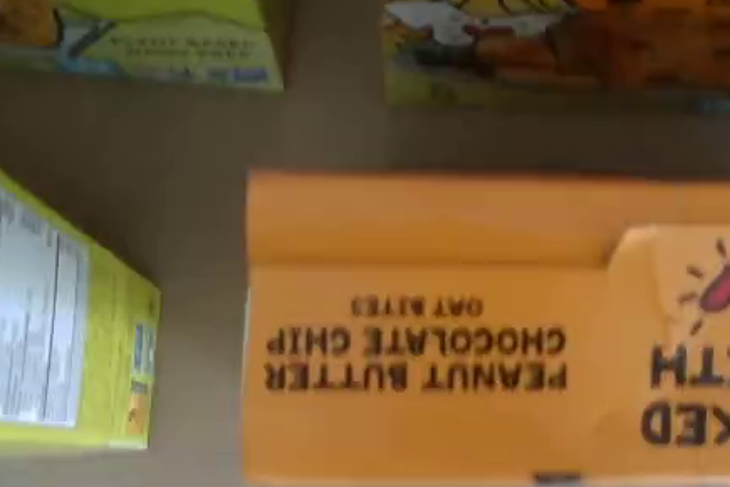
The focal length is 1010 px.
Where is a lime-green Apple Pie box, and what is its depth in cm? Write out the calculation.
Position in the image: (20, 301)
Opposite edges: (19, 444), (34, 196)
Apparent size = sqrt((34 - 19)**2 + (444 - 196)**2) = 248 px
True size ~ 4.9 cm
Distance = focal length * true size / apparent size = 1010 * 4.9 / 248 = 20.0 cm
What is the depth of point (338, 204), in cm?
15.7
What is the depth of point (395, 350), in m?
0.157
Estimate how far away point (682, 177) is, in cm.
30.7
